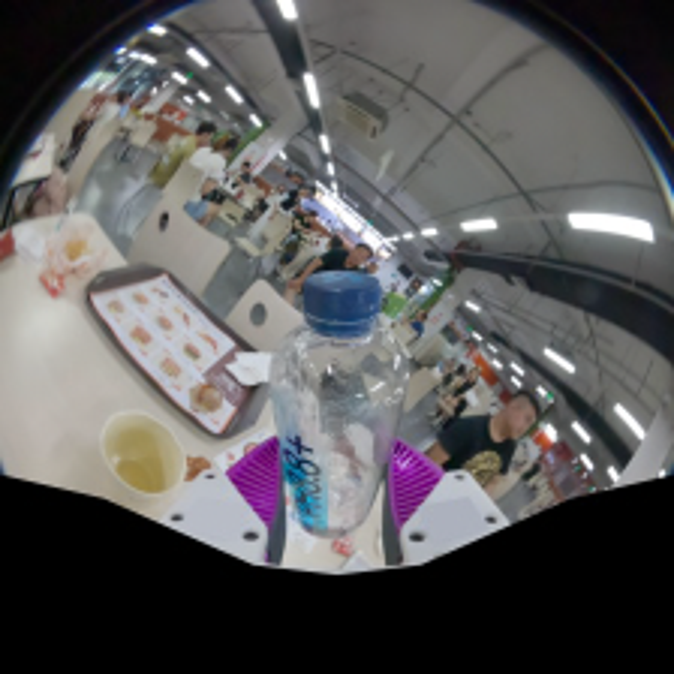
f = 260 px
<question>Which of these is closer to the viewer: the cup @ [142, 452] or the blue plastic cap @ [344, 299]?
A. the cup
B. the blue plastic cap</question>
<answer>B.</answer>
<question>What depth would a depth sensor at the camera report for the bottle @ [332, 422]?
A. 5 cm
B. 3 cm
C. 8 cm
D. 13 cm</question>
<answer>C.</answer>
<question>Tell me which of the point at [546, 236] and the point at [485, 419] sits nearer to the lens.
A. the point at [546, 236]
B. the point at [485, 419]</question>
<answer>B.</answer>
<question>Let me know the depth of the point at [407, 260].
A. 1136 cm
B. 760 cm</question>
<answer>B.</answer>
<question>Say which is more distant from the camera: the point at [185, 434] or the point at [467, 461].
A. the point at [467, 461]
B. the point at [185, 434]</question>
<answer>A.</answer>
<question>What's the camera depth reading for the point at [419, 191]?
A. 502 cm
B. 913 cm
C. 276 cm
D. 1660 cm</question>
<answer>A.</answer>
